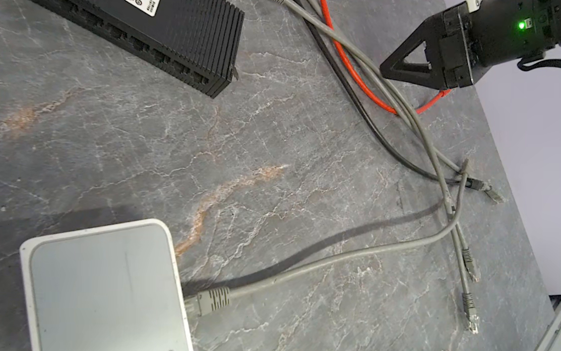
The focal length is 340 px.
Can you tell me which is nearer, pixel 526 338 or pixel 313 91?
pixel 313 91

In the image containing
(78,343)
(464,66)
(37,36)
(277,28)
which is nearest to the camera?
(78,343)

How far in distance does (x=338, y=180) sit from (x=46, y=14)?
0.252m

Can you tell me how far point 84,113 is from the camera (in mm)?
206

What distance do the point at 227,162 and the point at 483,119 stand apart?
1.795 feet

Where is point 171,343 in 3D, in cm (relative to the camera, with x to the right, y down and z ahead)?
(-5.8, 8.4, 17.8)

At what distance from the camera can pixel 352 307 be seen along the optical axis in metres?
0.295

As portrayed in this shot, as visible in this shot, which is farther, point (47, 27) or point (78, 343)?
point (47, 27)

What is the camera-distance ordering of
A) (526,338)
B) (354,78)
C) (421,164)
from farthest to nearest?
(526,338)
(421,164)
(354,78)

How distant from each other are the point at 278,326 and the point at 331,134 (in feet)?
0.585

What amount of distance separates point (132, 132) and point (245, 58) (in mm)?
124

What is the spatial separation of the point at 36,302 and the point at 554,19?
0.388 meters

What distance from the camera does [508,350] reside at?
44.2 centimetres

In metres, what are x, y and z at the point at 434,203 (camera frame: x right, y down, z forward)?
(0.192, 0.033, 0.428)

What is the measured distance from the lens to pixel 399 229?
1.208ft

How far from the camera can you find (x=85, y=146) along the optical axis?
0.659ft

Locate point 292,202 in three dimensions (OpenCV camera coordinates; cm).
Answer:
(1.0, 2.1, 28.6)

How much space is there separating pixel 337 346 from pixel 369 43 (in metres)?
0.340

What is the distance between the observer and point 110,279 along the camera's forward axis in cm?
16.9

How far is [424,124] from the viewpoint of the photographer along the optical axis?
47.1 cm

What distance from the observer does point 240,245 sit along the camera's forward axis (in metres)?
0.245

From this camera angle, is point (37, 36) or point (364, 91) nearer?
point (37, 36)

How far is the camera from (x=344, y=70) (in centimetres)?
38.8
